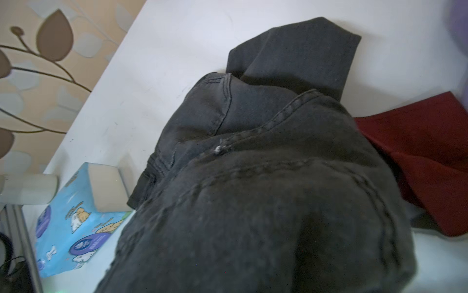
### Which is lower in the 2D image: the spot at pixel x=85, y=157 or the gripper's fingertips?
In the 2D image, the gripper's fingertips appear lower than the spot at pixel x=85, y=157.

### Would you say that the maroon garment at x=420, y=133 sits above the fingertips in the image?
Yes.

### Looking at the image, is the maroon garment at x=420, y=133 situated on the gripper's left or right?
My answer: right.

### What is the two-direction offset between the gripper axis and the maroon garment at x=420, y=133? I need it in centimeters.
Shift 17cm right and 3cm up.

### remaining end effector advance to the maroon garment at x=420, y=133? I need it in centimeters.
Around 7cm to go.

